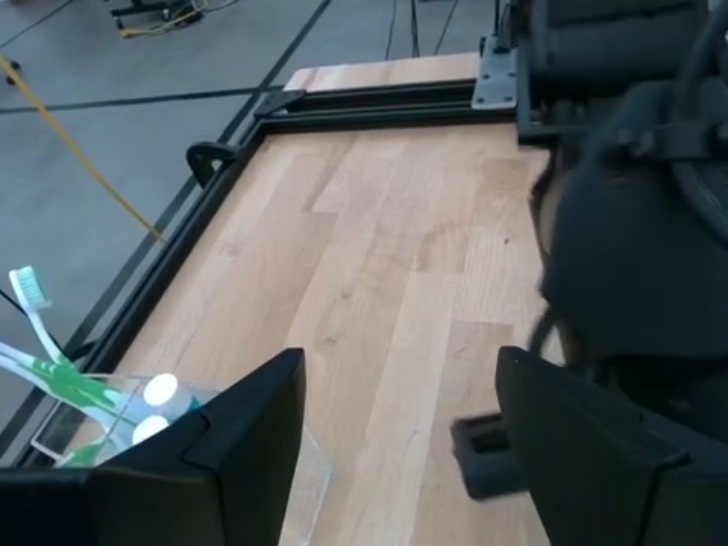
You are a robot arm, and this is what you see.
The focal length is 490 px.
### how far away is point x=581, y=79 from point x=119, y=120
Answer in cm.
~315cm

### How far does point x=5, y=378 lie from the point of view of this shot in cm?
~165cm

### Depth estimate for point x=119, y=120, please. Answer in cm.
~283cm

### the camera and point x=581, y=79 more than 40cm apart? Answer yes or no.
no

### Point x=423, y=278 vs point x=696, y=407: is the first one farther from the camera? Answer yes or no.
yes

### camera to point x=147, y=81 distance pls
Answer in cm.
~313cm

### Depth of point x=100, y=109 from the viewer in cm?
~301cm

